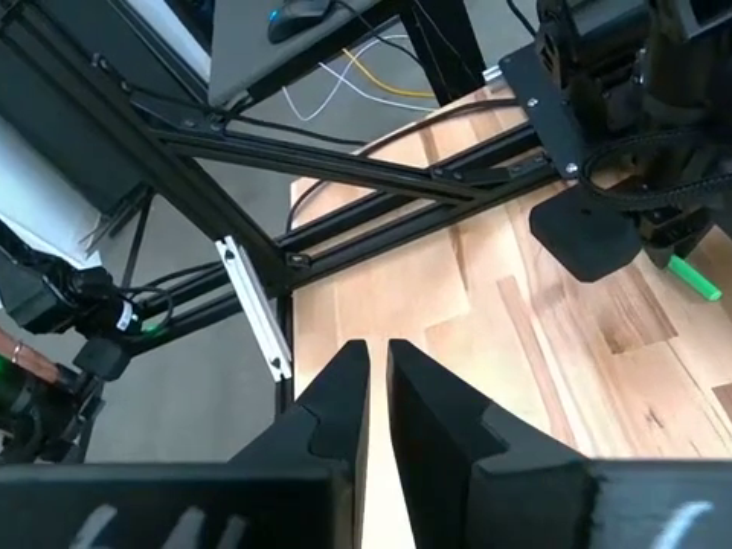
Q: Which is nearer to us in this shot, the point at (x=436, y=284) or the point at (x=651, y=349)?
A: The point at (x=651, y=349).
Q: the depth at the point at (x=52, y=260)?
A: 55 centimeters.
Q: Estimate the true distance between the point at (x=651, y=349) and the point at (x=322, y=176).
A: 29 centimeters.
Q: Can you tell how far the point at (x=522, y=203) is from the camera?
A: 48 centimeters.
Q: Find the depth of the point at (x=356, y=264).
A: 54 centimeters.
